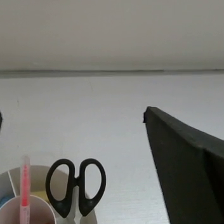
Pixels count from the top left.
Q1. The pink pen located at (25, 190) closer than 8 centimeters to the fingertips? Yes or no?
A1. No

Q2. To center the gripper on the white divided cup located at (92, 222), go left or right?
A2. Right

